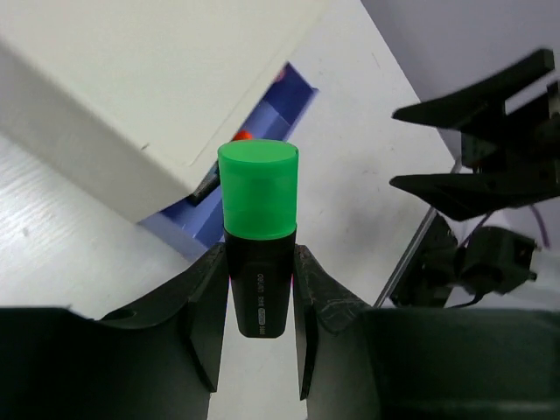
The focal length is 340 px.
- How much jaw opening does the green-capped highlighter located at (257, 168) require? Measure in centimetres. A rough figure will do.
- roughly 3 cm
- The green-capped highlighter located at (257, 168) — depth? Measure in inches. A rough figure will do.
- roughly 4 in
